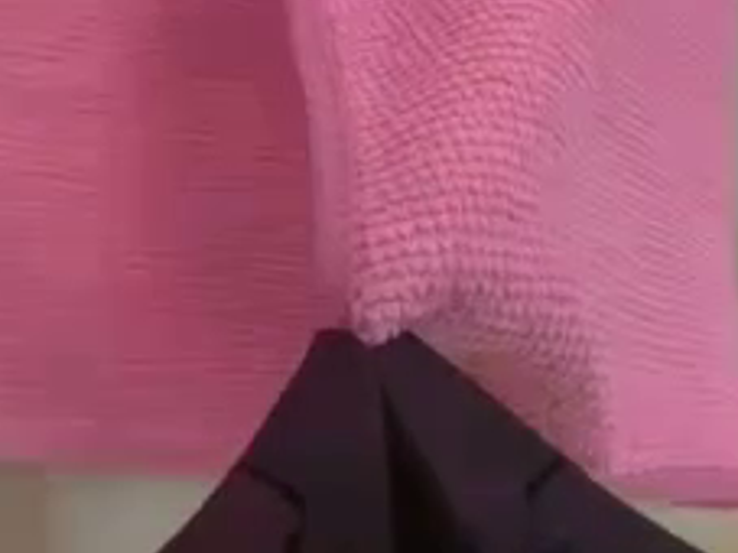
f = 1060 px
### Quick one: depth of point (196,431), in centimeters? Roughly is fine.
about 18 cm

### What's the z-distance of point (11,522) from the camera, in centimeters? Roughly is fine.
about 17 cm

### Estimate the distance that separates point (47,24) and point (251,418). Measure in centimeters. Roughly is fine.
about 8 cm

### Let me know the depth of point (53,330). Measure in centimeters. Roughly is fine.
about 17 cm

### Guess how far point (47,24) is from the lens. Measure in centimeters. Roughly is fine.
about 18 cm

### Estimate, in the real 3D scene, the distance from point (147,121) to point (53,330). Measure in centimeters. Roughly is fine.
about 4 cm

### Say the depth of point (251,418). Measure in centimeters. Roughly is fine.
about 18 cm

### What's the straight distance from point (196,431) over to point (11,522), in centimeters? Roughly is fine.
about 3 cm

